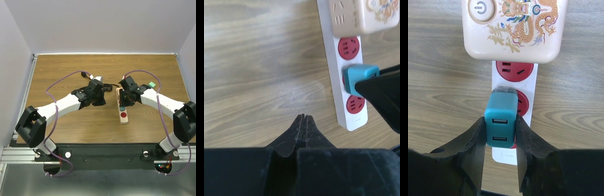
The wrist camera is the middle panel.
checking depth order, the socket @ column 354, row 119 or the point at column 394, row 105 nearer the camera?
Going with the point at column 394, row 105.
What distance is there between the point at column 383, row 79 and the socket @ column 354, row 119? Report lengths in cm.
Straight line: 11.9 cm.
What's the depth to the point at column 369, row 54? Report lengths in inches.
The depth is 11.3 in.
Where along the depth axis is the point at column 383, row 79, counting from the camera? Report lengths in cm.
16.9 cm from the camera.
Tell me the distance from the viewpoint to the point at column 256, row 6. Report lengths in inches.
I'd say 8.0 in.
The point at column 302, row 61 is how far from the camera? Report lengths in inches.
It's about 9.6 in away.
